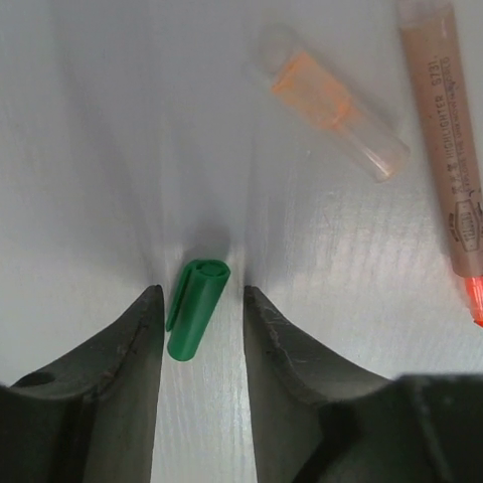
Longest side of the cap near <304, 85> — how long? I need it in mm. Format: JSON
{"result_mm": 53}
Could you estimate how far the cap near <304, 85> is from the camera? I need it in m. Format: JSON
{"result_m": 0.11}
